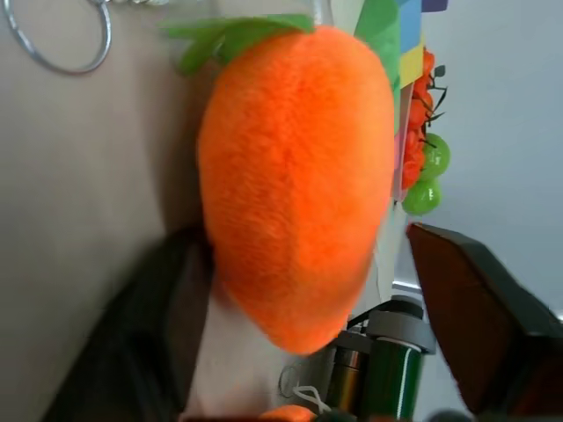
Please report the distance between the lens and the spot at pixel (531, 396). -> That's 62 mm.
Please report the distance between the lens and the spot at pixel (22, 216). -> That's 58 mm.
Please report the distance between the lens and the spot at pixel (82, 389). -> That's 54 mm.
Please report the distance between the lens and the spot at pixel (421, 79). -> That's 399 mm.
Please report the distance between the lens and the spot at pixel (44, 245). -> That's 62 mm.
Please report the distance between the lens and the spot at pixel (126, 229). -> That's 76 mm.
